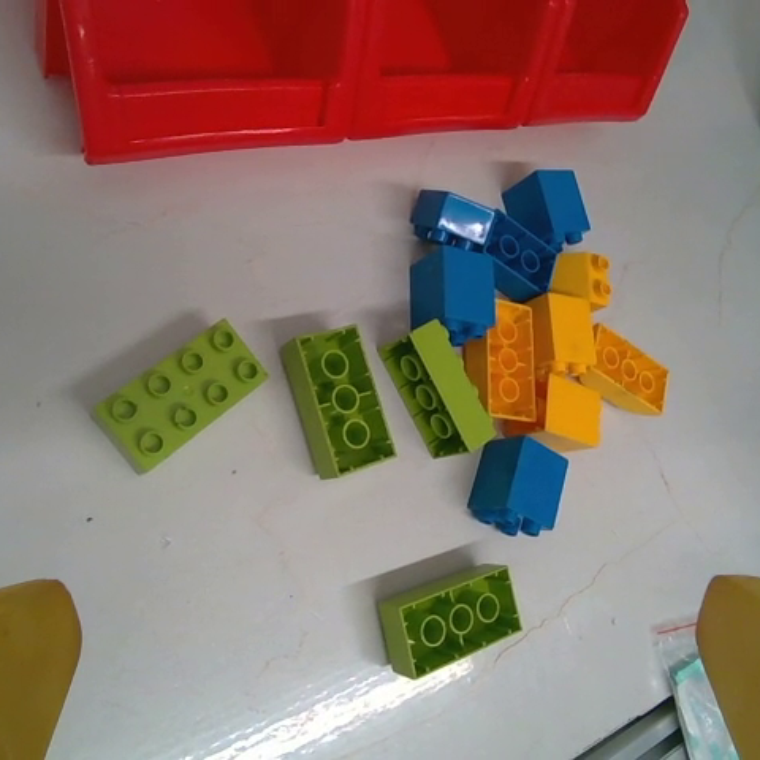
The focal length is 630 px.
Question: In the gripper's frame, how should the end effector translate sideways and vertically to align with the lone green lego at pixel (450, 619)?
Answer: right: 3.1 cm; down: 14.5 cm

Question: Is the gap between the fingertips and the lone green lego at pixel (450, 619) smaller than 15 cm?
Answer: no

